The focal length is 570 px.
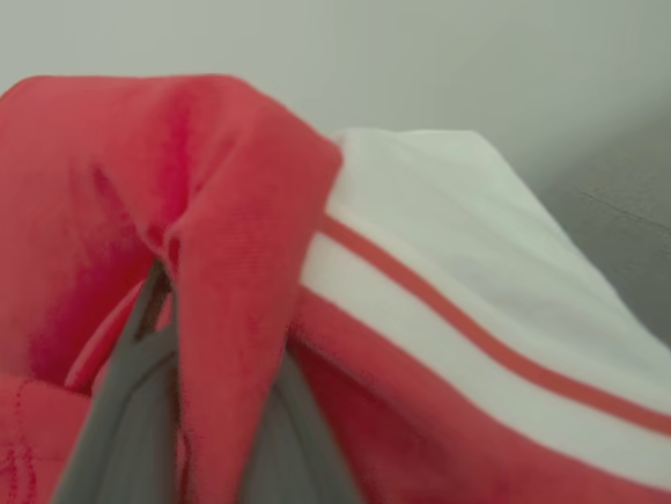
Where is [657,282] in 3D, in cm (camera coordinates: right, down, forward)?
(23.6, 2.0, 47.5)

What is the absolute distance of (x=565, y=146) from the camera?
68.9 cm

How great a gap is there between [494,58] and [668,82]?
307 millimetres

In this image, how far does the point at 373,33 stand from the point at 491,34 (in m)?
0.135

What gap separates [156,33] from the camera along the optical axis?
1.204 feet

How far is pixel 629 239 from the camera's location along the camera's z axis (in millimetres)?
488

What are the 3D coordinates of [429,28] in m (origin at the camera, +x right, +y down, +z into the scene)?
(0.084, -0.196, 0.499)

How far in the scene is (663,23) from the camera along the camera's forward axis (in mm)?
676

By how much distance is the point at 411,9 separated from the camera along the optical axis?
1.568 feet

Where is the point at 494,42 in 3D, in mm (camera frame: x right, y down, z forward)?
(150, -198, 549)

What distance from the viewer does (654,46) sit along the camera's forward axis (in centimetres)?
68.9

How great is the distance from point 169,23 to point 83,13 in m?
0.061

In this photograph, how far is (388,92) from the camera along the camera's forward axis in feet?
1.665

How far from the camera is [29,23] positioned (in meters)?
0.316

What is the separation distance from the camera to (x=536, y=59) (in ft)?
1.943

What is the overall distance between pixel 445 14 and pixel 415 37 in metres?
0.035
